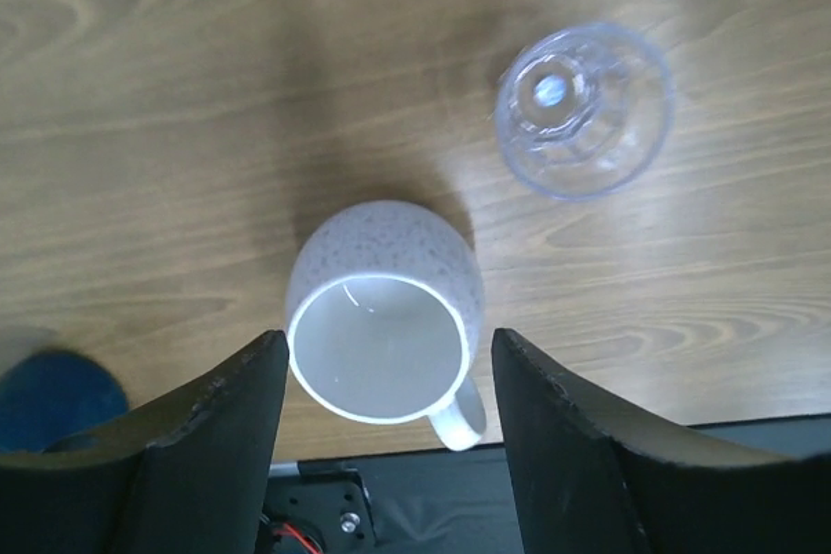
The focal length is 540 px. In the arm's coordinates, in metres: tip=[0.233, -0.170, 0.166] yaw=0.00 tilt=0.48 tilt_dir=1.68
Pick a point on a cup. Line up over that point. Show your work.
Cup: pixel (385, 298)
Where the gripper would land: (401, 236)
Gap right in the image ≈ -0.013 m
Gap up in the image ≈ -0.063 m
Image right, in the arm's axes = (cos(yaw), sin(yaw)) = (cos(0.00), sin(0.00)) = (1.000, 0.000)
Image up, in the arm's axes = (-sin(yaw), cos(yaw)) = (0.000, 1.000)
Move = gap right · image right + gap up · image up = -0.013 · (1.000, 0.000) + (-0.063) · (0.000, 1.000) = (-0.013, -0.063) m
Goal = tip + move = (0.233, -0.170) + (-0.013, -0.063) = (0.220, -0.233) m
Length of the move = √((-0.013)² + (-0.063)²) = 0.064 m
Lined up before moving (within 0.02 m)? 0.064 ≥ 0.02, so no
